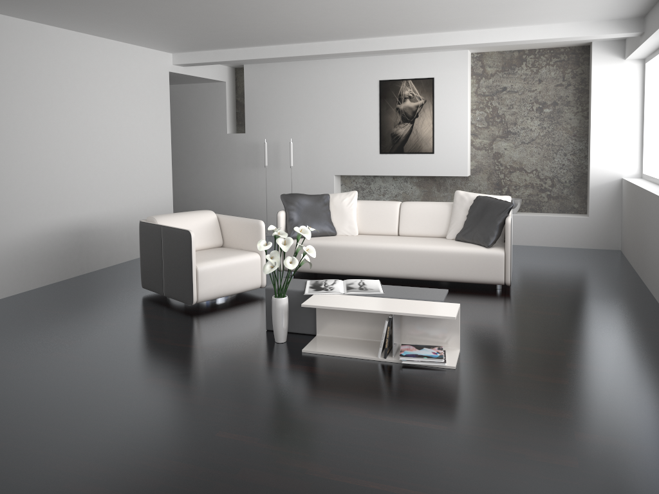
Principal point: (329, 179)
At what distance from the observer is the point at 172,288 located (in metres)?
4.72

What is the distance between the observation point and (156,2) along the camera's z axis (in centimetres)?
461

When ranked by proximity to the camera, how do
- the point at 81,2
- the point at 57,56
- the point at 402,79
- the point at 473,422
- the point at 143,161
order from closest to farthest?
the point at 473,422, the point at 81,2, the point at 57,56, the point at 143,161, the point at 402,79

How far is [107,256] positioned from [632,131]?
6.20m

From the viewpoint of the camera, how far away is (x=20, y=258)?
5189mm

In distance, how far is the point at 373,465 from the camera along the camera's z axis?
7.78 ft

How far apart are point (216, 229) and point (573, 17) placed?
3.93m

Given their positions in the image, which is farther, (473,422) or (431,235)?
(431,235)

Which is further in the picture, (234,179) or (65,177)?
(234,179)

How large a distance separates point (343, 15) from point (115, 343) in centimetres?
334

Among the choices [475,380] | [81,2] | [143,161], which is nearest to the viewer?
[475,380]

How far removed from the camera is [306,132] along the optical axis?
814cm

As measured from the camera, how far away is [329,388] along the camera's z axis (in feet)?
10.2

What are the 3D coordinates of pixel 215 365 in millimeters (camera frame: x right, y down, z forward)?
(-695, 1136, 3447)

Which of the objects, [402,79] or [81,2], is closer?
[81,2]

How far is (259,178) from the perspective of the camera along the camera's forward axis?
333 inches

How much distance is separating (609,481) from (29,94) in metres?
5.31

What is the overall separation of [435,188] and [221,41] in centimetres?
346

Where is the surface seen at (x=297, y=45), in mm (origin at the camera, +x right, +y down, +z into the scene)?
(-382, -1574, 6669)

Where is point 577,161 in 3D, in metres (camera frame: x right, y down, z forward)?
(3.14, -0.22, 7.17)

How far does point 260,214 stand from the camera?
848cm

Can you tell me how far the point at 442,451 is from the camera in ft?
8.11

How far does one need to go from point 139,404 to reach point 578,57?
21.1ft
